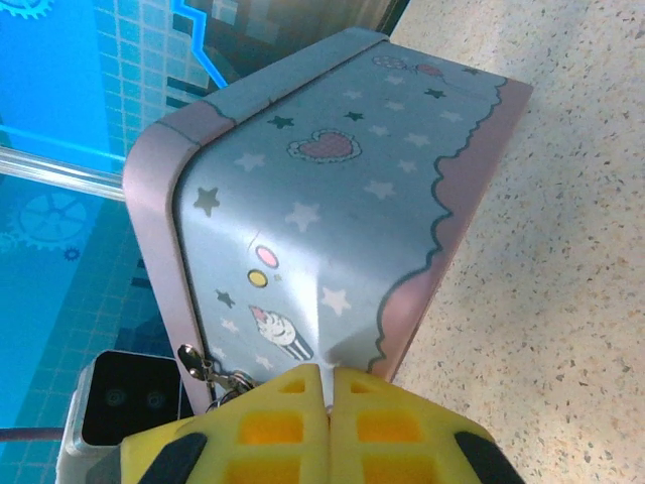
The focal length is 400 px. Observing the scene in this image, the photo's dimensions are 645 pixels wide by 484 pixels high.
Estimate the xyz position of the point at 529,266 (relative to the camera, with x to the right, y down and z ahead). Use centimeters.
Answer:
(11.6, 1.2, 22.1)

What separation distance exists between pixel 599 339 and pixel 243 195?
0.174 m

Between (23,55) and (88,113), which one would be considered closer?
(23,55)

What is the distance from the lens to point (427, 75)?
0.455 ft

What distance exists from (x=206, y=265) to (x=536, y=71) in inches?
9.97

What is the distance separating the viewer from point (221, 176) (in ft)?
0.292

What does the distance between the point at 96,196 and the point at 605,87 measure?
937 millimetres

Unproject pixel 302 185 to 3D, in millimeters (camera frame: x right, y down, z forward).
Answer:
(-5, -14, 88)

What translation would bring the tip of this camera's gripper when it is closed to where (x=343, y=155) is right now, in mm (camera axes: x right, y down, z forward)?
(3, -57, 4)

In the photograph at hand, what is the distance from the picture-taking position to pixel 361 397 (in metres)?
0.076

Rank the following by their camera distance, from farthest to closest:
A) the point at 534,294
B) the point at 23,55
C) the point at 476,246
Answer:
the point at 23,55
the point at 476,246
the point at 534,294

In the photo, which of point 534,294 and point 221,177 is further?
point 534,294

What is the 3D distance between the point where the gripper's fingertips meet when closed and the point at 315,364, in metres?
0.008

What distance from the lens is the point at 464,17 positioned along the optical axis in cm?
35.3

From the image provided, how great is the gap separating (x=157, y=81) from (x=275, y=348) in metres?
0.693

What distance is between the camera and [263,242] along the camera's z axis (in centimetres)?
8.5

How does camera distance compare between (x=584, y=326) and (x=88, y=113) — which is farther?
(x=88, y=113)

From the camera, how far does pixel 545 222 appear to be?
0.713ft

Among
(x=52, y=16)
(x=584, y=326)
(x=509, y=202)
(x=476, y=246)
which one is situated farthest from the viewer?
(x=52, y=16)

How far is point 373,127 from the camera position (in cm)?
10.8

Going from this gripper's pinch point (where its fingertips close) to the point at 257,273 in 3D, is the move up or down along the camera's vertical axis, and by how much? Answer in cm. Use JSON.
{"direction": "up", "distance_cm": 2.8}

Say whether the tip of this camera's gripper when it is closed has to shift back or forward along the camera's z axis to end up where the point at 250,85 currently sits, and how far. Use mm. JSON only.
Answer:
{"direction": "forward", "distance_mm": 23}

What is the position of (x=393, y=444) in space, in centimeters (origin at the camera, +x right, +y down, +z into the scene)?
(1.1, 3.1, 6.1)

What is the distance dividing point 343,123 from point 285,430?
7.7 cm

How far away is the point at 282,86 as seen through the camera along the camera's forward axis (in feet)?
0.385

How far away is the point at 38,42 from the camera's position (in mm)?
612

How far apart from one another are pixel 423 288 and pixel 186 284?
0.219 feet
